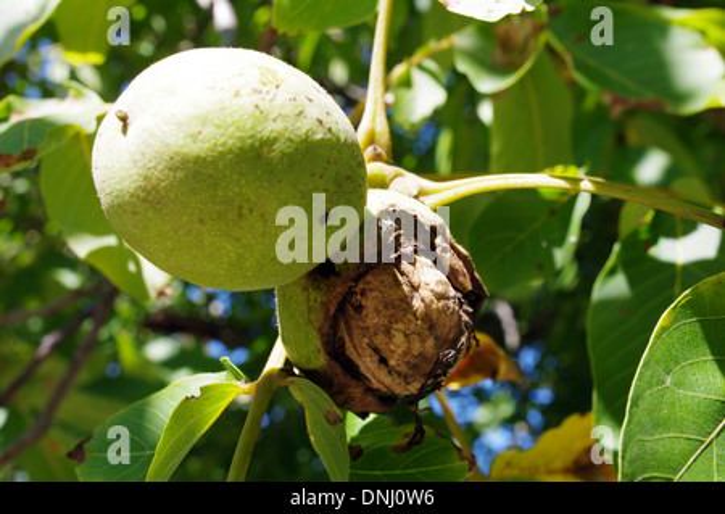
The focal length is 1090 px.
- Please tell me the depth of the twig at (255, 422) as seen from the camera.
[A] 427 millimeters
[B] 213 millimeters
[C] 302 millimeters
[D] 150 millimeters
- B
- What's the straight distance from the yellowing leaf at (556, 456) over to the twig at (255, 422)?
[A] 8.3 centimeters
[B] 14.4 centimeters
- A
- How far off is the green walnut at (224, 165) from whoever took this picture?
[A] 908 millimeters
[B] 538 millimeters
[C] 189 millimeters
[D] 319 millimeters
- C
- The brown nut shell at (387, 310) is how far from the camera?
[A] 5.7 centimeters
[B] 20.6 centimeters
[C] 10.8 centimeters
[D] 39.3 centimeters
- B
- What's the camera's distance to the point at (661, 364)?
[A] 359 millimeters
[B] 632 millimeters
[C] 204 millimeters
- C
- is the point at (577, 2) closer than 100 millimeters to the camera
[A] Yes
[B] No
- B
